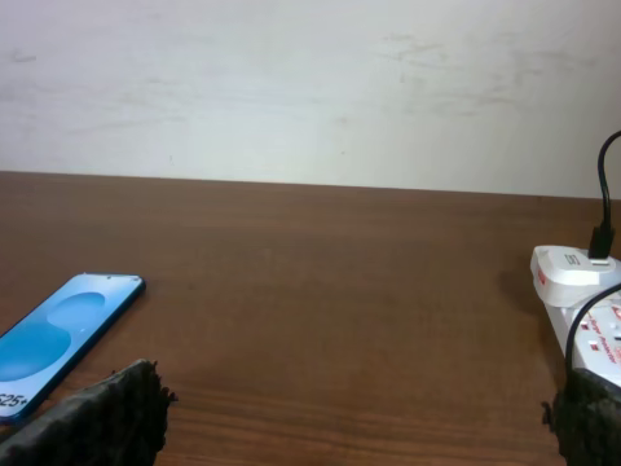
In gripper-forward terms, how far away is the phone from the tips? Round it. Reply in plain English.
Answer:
Around 15 centimetres to go.
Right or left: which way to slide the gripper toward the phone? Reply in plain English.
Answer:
Hmm, left.
